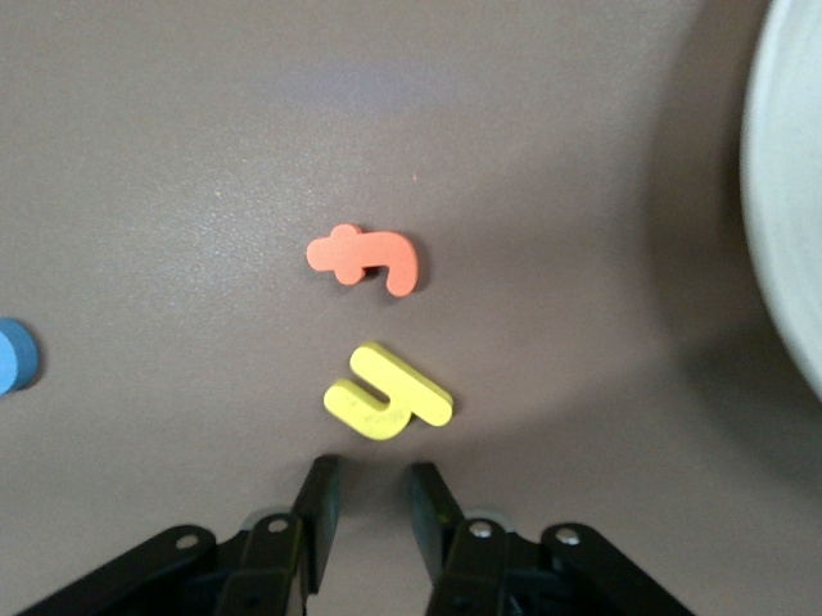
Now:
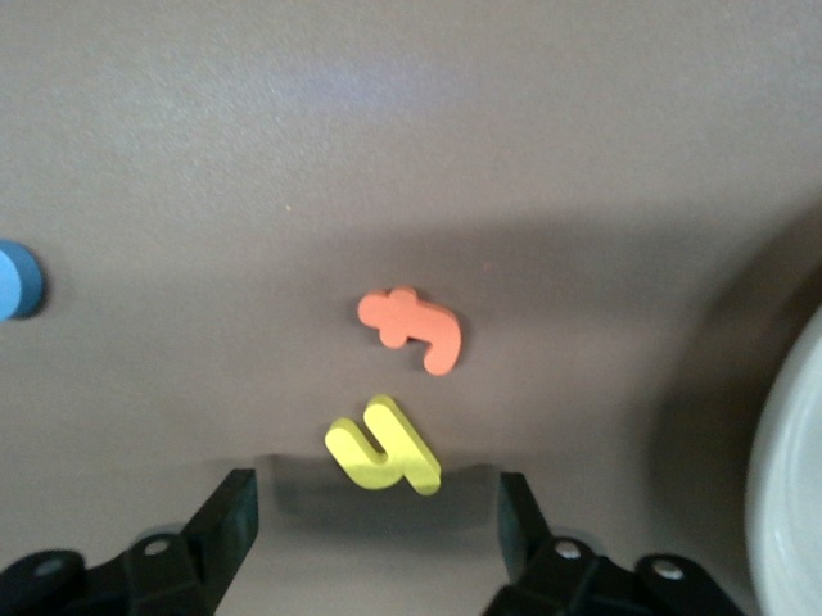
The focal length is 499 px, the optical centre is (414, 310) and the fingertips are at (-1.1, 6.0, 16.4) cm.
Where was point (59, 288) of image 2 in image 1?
[53, 348]
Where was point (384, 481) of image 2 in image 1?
[396, 426]
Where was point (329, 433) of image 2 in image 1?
[326, 394]
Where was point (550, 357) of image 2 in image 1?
[511, 241]
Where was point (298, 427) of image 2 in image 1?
[301, 404]
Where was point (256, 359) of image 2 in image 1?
[238, 350]
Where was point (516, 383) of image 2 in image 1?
[489, 279]
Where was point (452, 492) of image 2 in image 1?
[472, 416]
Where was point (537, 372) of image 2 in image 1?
[505, 261]
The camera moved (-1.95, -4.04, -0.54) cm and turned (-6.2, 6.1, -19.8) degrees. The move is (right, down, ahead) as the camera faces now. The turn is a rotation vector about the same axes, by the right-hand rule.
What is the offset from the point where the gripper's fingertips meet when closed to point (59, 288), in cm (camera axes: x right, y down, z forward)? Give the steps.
In image 1: (53, 348)
Lens distortion: small
With the camera's turn undone = (53, 348) rotated by (6.2, -6.1, 19.8) degrees = (-20, 149)
Disparity in y = 149 - 288 = -139 px
Pixels from centre = 149 - 310 = -161 px
Depth = (focal length × move down - pixels from centre × move ahead) / disparity = (499 × (-4.04) - (-161) × (-0.54)) / (-139) = (-2015.96 - 86.94) / (-139) = -2102.9 / (-139) = 15.1 cm
Right of the camera = (x - centre x) × depth / focal length = (59 - 414) × 15.1 / 499 = -10.7 cm
Down from the camera = (y - centre y) × depth / focal length = (288 - 310) × 15.1 / 499 = -0.7 cm
From the fingertips = (right, down, depth) - fingertips = (-10.7, -0.7, 15.1) - (-1.1, 6.0, 16.4) = (-9.6, -6.7, -1.3) cm
Is that point where the fingertips would close? no
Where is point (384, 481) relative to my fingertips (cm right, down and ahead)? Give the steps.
In image 1: (396, 426)
Lens distortion: small
With the camera's turn undone = (396, 426) rotated by (6.2, -6.1, 19.8) degrees = (315, 351)
Disparity in y = 351 - 481 = -130 px
Pixels from centre = 351 - 310 = 41 px
Depth = (focal length × move down - pixels from centre × move ahead) / disparity = (499 × (-4.04) - 41 × (-0.54)) / (-130) = (-2015.96 - (-22.14)) / (-130) = -1993.82 / (-130) = 15.3 cm
Right of the camera = (x - centre x) × depth / focal length = (384 - 414) × 15.3 / 499 = -0.9 cm
Down from the camera = (y - centre y) × depth / focal length = (481 - 310) × 15.3 / 499 = 5.2 cm
From the fingertips = (right, down, depth) - fingertips = (-0.9, 5.2, 15.3) - (-1.1, 6.0, 16.4) = (0.2, -0.8, -1.1) cm
Is that point where the fingertips would close? yes
